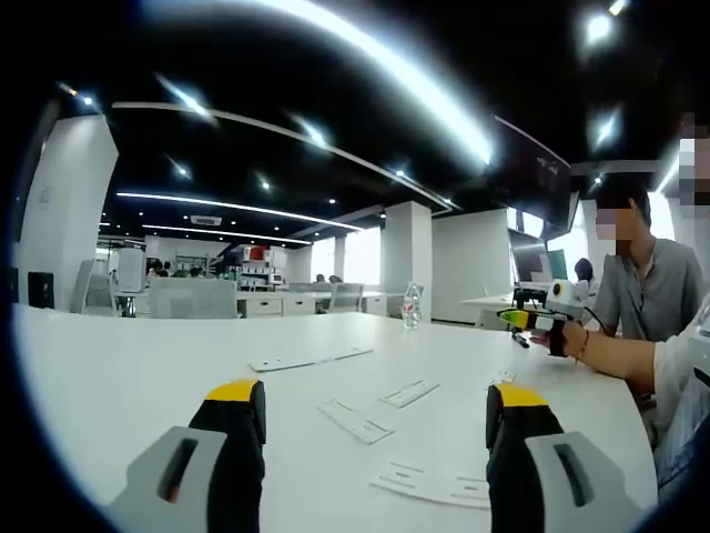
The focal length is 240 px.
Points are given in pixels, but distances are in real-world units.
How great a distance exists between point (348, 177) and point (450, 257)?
114.70 inches

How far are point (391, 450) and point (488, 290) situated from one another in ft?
16.499

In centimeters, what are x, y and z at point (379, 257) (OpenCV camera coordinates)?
(19.5, -43.5, 576.1)

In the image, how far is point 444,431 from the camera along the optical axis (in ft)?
0.708

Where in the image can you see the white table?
[132,378]

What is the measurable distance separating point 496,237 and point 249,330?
5027mm

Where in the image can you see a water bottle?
[412, 305]

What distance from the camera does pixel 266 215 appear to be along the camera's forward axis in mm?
5284

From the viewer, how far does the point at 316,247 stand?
20.135 feet

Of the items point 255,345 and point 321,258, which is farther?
point 321,258

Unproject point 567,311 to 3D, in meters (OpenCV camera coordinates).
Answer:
(0.351, 0.066, 0.310)

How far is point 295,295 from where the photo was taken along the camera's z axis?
2490 millimetres

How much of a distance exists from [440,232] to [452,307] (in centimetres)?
178.2

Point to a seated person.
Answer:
[649, 288]

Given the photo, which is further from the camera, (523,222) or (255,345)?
(523,222)

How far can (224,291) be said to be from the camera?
3.139 feet

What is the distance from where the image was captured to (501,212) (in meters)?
4.464

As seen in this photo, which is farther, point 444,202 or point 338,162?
point 444,202

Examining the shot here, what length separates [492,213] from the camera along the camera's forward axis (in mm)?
4619

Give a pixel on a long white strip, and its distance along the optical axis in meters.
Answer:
(311, 359), 0.473 meters

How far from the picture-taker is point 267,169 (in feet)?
10.967
